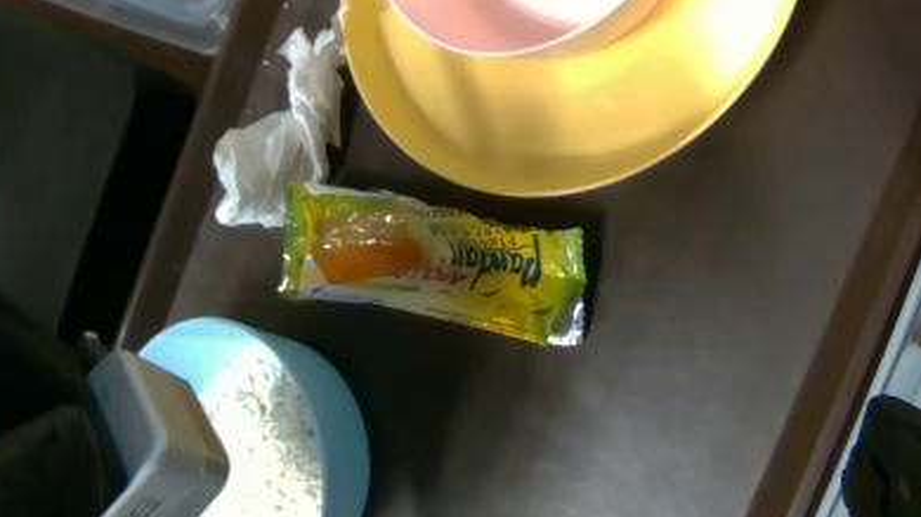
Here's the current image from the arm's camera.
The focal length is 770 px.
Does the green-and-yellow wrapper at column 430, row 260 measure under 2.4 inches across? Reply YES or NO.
YES
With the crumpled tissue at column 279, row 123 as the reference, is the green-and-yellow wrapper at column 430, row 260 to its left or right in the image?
right
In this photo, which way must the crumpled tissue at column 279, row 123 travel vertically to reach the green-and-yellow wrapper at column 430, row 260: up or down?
down
